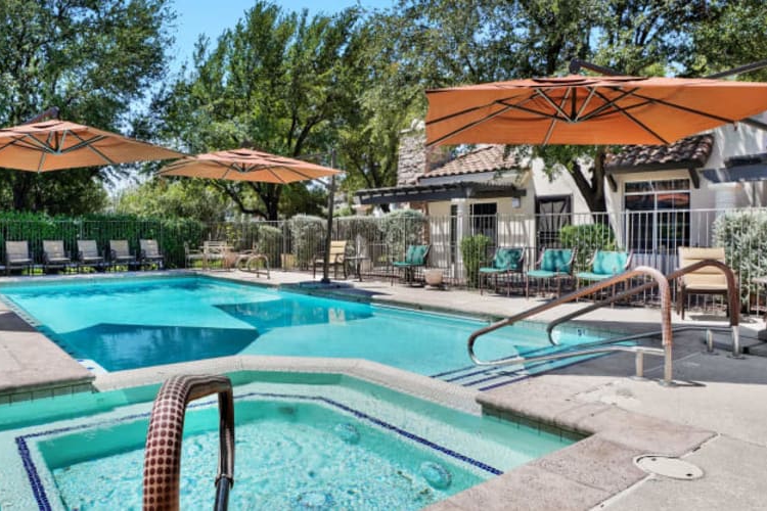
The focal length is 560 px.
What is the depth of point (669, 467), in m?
2.57
